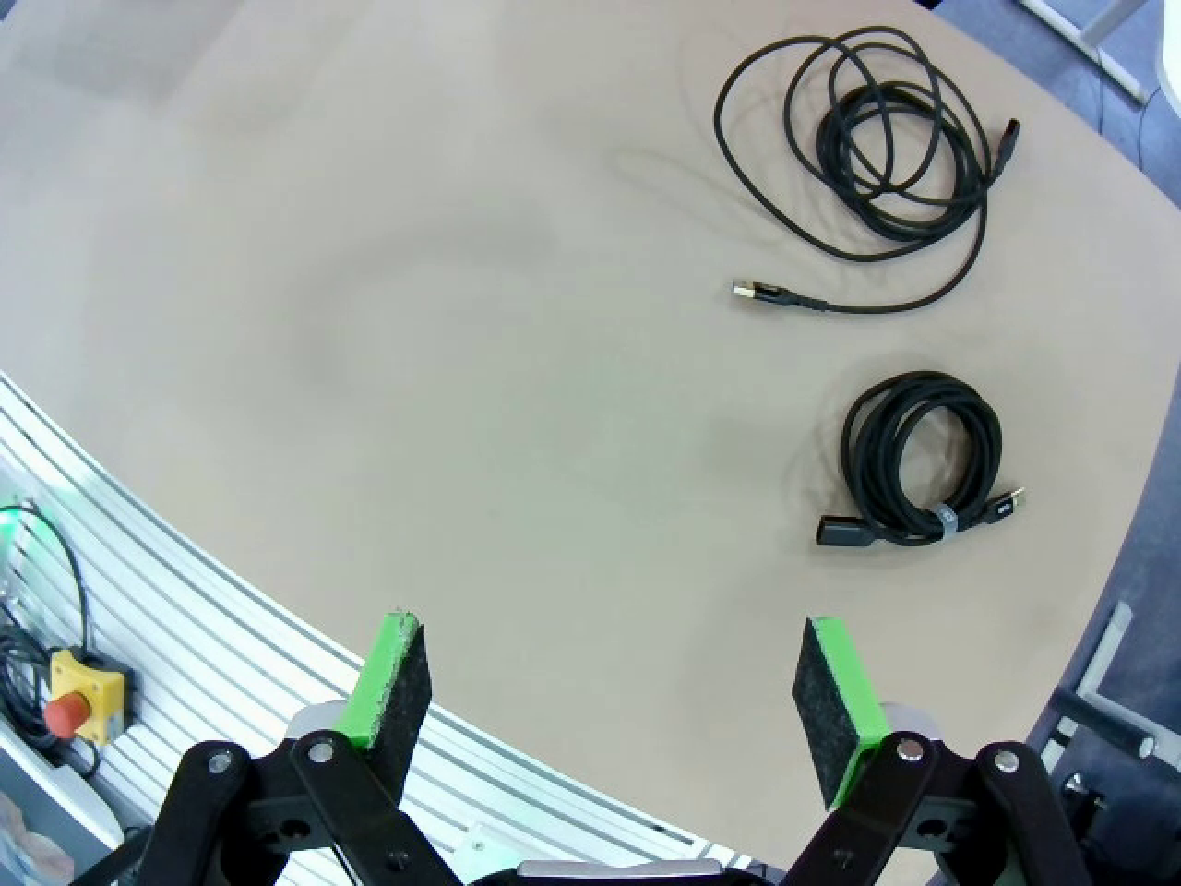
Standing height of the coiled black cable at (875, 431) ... 2.5 cm
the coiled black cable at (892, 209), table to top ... 7.2 cm
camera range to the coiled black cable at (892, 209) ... 38.0 cm
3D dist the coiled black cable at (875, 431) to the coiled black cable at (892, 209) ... 14.7 cm
